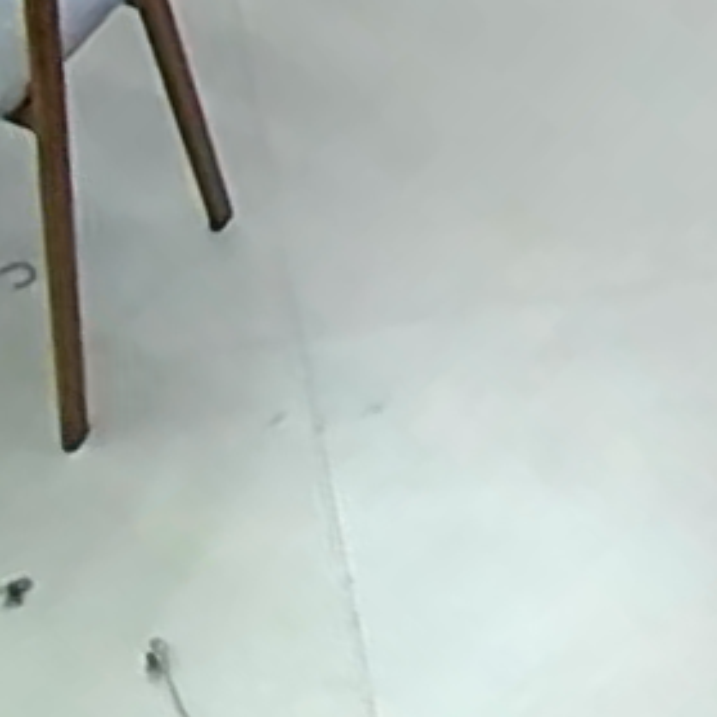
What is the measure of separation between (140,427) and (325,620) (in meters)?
0.302

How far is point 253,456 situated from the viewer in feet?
4.884

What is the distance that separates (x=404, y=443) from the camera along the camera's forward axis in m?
1.510

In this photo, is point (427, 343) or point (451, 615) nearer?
point (451, 615)

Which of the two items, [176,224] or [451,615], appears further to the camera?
[176,224]

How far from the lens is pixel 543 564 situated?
1.452 meters

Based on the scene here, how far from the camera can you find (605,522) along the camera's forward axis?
4.880 ft

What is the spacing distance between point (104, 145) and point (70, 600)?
419 mm

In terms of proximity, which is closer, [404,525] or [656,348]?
[404,525]

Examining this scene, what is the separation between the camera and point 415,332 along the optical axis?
1600mm

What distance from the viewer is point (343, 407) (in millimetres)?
1511

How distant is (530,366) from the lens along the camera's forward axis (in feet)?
5.189

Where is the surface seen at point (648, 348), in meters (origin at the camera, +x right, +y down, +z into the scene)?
(0.307, -0.011, 1.608)

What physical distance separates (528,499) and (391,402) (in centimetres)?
16.6

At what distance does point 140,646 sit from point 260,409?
0.952 feet

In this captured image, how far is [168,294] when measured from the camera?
5.228 feet

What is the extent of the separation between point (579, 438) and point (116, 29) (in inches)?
23.55

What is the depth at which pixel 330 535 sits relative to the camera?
4.720 ft

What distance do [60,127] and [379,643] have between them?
537 millimetres

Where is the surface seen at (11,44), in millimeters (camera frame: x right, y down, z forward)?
(-285, -256, 1279)

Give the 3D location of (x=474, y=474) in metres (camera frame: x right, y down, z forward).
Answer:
(0.115, 0.115, 1.505)
